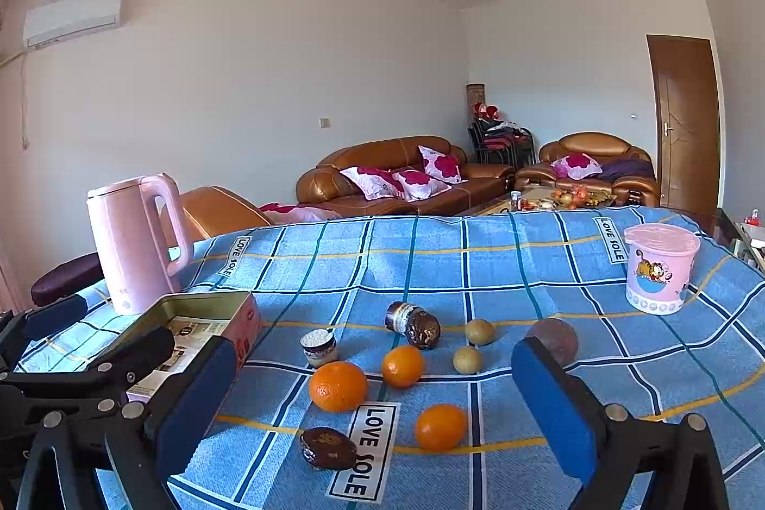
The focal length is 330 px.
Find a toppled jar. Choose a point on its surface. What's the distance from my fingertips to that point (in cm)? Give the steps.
Where the fingertips would meet: pixel (375, 334), depth: about 12.9 cm
Toppled jar: pixel (413, 323), depth: about 30.9 cm
Forward = object depth - fingertip depth = 30.9 - 12.9 = 18.0 cm
Right of the fingertips: about 3.7 cm
Down from the fingertips: about 4.1 cm
Total distance = sqrt(forward^2 + right^2 + down^2) = sqrt(18.0^2 + 3.7^2 + 4.1^2) = 18.8 cm
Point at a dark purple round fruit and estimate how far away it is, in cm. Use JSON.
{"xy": [554, 339], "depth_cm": 23.6}
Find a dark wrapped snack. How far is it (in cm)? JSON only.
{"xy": [327, 447], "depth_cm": 18.6}
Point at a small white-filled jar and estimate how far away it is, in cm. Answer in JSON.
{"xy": [319, 347], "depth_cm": 29.5}
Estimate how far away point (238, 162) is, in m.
2.37
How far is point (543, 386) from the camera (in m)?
0.09
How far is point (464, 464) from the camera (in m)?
0.18
